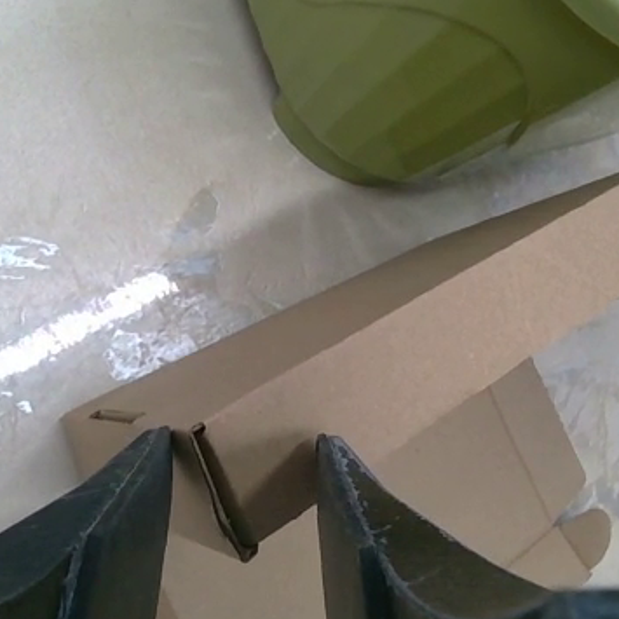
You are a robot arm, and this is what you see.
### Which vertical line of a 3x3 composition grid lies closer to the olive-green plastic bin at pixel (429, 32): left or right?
right

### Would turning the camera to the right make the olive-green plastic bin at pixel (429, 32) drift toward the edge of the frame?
no

